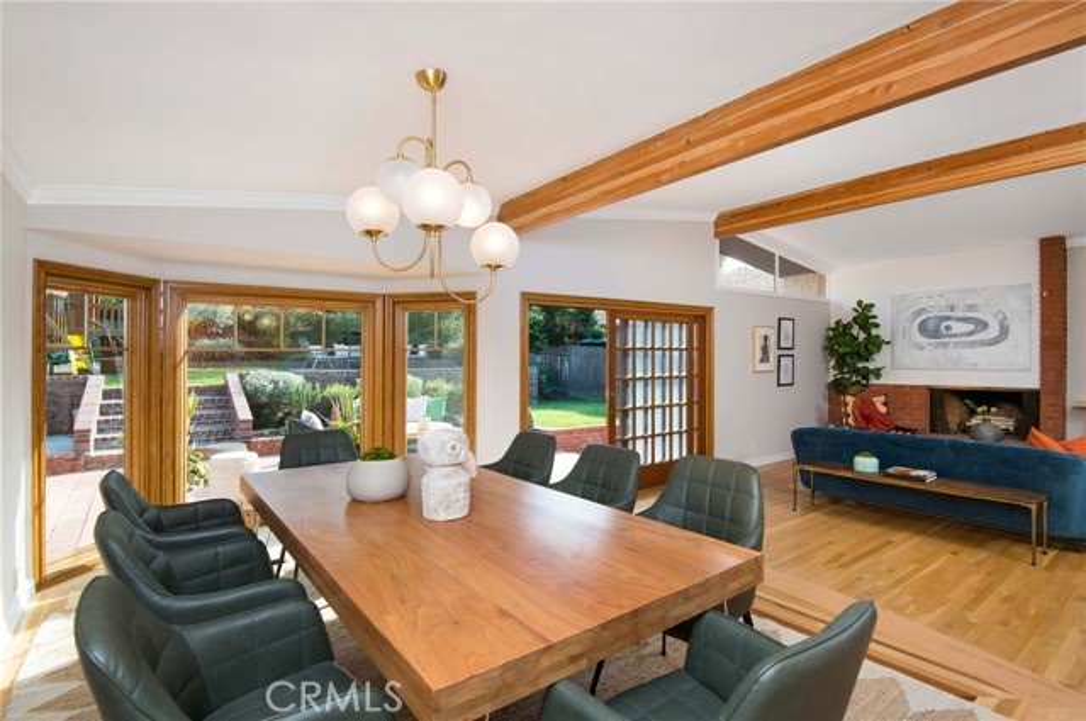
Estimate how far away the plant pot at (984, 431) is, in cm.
552.7
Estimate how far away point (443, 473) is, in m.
1.952
